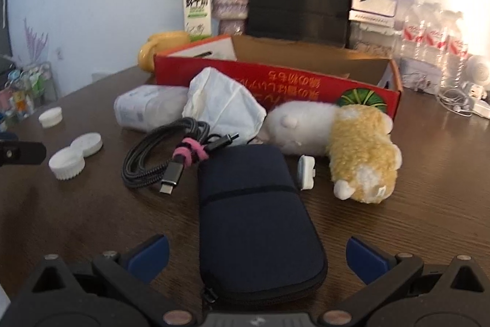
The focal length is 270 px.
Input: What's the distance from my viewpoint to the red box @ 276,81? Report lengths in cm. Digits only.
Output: 29.6
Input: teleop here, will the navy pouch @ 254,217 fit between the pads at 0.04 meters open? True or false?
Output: False
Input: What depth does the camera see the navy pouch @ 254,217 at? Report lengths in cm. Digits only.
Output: 16.1
